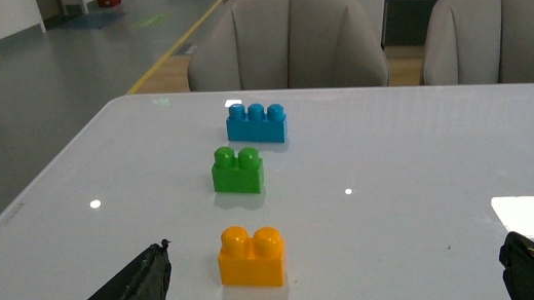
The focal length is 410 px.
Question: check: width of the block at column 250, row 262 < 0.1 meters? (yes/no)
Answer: yes

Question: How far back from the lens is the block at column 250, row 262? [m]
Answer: 0.403 meters

